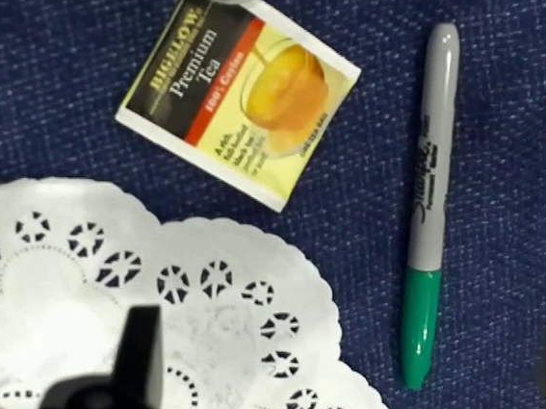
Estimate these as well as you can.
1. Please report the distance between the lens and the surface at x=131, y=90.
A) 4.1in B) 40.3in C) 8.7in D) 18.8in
C) 8.7in
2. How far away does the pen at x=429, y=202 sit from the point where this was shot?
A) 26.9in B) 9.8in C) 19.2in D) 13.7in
B) 9.8in
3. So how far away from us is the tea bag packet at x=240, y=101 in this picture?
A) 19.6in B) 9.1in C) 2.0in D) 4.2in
B) 9.1in
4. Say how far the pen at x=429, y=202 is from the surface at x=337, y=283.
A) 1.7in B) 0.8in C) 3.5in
A) 1.7in
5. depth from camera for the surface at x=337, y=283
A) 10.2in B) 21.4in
A) 10.2in
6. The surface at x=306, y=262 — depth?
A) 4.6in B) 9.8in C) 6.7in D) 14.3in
B) 9.8in
